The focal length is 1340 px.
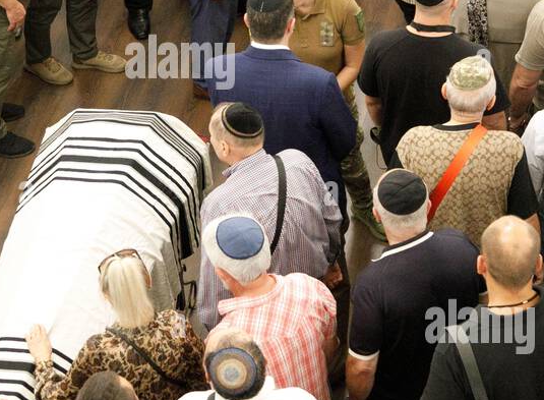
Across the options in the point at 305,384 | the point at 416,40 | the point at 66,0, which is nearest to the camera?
the point at 305,384

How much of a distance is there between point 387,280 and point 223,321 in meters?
0.49

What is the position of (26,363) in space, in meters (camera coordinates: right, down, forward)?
(-0.76, 0.51, 4.13)

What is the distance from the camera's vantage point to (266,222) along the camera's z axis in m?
4.20

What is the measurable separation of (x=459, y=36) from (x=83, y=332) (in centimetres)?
167

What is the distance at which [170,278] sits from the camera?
15.4 ft

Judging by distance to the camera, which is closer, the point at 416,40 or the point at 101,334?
the point at 101,334

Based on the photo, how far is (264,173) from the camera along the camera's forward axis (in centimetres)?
425

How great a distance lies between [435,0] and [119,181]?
1.25 m

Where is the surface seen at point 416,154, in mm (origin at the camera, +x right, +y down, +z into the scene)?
(457, -146, 4291)

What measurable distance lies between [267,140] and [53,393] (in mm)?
1281

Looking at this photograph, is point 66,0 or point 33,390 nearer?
point 33,390

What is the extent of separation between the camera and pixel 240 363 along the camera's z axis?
348 centimetres

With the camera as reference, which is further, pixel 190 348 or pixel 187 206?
pixel 187 206

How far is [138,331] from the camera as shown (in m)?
3.91

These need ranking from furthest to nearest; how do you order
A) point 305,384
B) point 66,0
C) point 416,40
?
point 66,0 → point 416,40 → point 305,384

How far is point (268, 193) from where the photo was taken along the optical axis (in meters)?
4.22

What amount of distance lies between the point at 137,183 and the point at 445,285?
4.09ft

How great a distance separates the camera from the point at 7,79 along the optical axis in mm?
6041

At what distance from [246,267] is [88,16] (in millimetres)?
2983

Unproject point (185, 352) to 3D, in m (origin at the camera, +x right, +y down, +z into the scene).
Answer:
(-0.25, 0.45, 3.95)

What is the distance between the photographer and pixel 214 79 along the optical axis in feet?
15.6

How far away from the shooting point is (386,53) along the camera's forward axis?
4.72 meters
